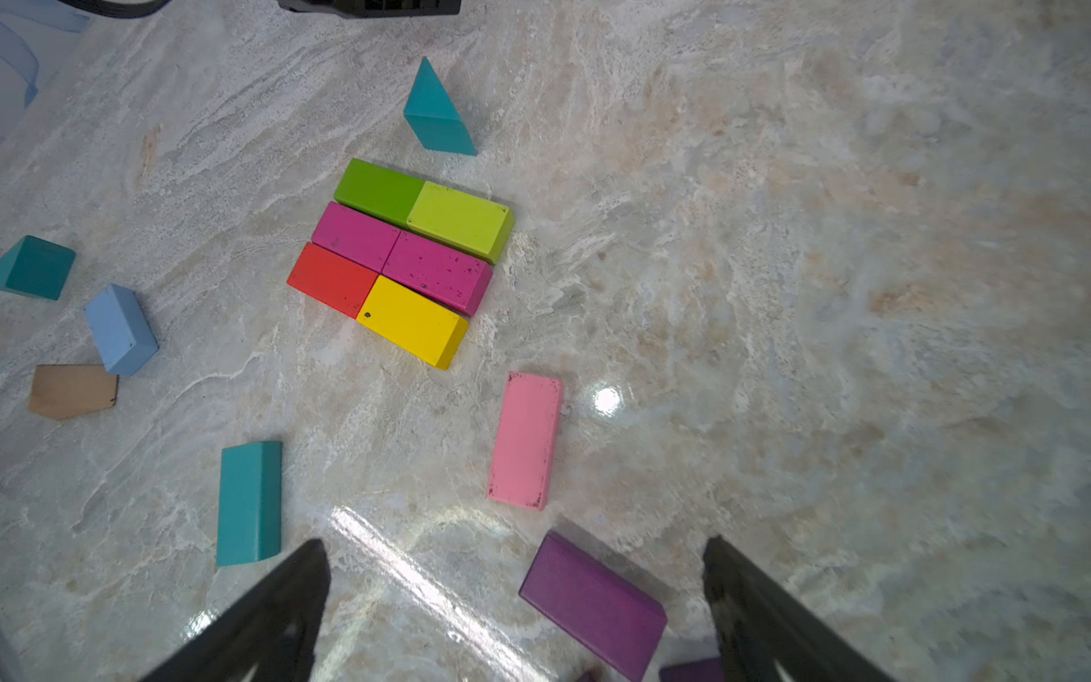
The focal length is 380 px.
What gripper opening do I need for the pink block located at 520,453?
From the image, the width of the pink block located at 520,453 is estimated at 2.9 cm.
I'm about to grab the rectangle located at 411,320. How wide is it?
The width across the rectangle located at 411,320 works out to 2.9 cm.
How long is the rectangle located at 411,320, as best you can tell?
Judging from the image, the rectangle located at 411,320 is about 6.3 cm long.
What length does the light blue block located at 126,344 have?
The span of the light blue block located at 126,344 along its longest direction is 6.3 cm.
